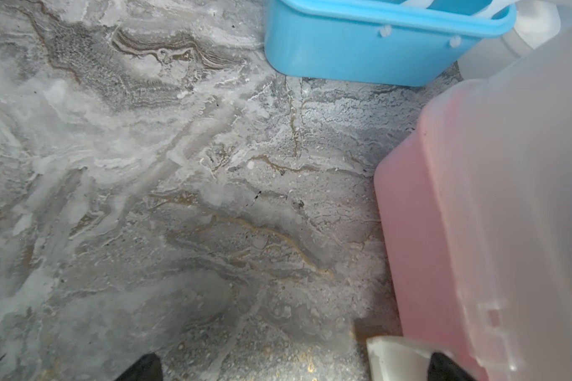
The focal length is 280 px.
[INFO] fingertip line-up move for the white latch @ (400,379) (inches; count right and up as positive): (2.2, -2.8)
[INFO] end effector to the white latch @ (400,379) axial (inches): 1.1
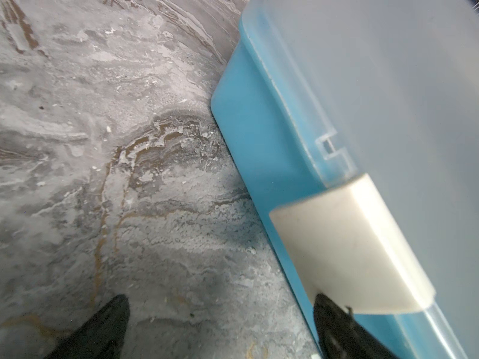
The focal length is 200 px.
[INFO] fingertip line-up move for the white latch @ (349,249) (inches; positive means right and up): (2.0, 1.0)
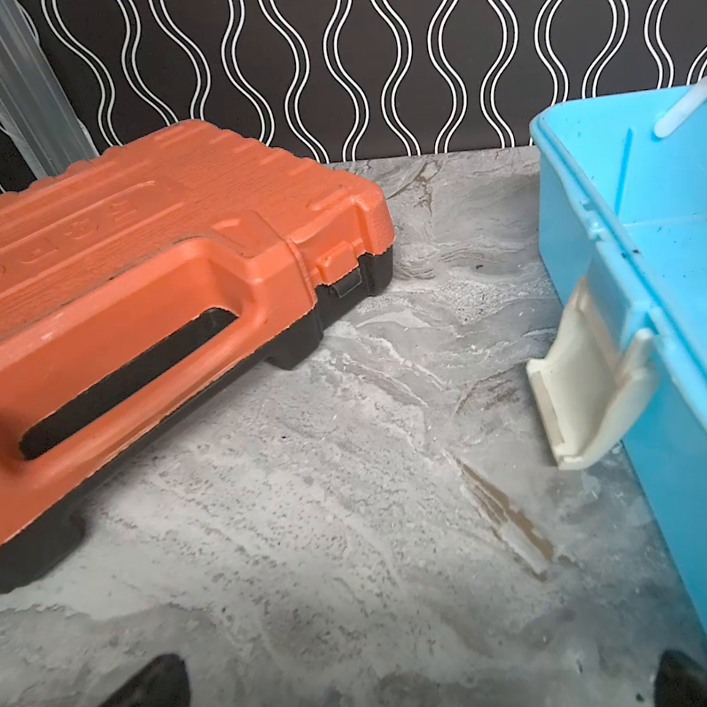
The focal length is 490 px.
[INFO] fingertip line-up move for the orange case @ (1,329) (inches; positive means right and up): (-6.2, 0.5)
